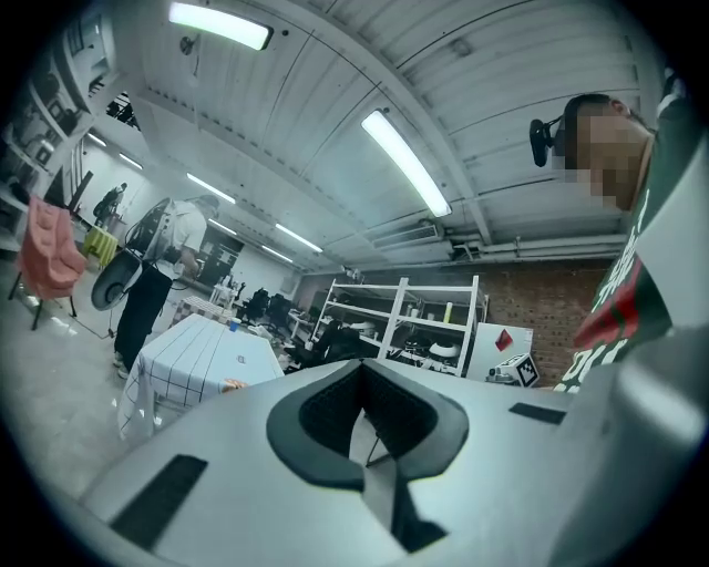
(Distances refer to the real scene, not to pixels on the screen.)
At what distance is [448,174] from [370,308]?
2778 mm

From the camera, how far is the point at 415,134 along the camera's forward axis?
1237 mm

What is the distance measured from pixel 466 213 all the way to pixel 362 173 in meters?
1.46

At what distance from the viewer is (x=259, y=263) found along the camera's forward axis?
5420mm

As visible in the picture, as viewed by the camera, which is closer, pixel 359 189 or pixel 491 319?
pixel 491 319

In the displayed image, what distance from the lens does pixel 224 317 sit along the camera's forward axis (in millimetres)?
1690

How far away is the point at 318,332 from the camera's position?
363.1 centimetres

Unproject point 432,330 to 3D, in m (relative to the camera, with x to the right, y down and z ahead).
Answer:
(1.110, 0.725, 2.261)

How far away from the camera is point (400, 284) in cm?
237.9

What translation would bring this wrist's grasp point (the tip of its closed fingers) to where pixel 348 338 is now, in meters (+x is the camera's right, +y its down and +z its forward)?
(-0.132, 0.847, 2.424)

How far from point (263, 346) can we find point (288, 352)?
4.949ft

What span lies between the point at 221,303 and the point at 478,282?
6.91 meters

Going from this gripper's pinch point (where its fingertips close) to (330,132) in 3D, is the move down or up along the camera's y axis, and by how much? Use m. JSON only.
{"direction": "up", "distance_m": 1.707}

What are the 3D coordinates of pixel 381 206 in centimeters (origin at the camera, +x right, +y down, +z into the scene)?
(39.0, -115.0, 243.9)

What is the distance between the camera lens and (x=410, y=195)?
2.03 meters

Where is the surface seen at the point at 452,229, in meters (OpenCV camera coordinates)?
(1.457, -0.777, 2.277)

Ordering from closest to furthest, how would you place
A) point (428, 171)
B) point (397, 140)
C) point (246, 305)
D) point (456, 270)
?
point (397, 140) < point (428, 171) < point (456, 270) < point (246, 305)

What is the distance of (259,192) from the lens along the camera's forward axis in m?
3.00

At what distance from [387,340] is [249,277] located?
5.17 m

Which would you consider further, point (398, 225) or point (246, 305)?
point (246, 305)

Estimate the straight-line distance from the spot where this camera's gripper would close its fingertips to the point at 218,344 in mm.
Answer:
1003

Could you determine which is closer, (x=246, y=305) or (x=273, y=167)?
(x=273, y=167)

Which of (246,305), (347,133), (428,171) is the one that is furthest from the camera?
(246,305)

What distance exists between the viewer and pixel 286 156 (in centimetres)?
196.6

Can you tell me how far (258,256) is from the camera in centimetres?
540.4

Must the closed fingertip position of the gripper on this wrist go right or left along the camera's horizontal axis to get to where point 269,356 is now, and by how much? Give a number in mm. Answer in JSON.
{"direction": "left", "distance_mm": 543}

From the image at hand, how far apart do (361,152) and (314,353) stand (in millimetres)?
2717
